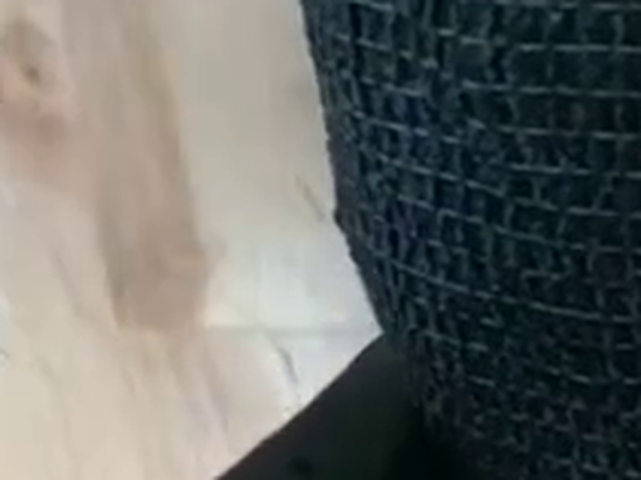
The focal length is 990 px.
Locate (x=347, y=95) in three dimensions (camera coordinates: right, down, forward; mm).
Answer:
(2, -10, 71)

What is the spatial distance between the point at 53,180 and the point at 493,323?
0.072 metres

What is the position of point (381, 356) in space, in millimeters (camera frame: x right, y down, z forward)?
(6, 11, 93)

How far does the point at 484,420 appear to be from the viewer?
0.076 meters

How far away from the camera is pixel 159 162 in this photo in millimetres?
122

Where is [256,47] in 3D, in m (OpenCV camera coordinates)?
(-0.007, -0.022, 0.111)

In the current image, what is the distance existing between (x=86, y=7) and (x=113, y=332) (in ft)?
0.151

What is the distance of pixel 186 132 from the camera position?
0.119 m

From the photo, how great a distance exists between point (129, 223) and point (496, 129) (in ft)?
0.239

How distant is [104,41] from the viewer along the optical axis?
11.4 cm

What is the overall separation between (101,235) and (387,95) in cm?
7.1

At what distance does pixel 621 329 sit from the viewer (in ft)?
0.224

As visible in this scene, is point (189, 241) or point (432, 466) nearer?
point (432, 466)

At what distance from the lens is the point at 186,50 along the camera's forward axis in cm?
11.3

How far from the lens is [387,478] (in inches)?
2.75

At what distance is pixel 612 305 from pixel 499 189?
0.038 ft

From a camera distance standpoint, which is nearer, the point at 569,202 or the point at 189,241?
the point at 569,202

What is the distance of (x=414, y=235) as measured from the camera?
7.1 cm

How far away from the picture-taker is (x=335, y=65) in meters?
0.071

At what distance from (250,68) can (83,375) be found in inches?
2.15
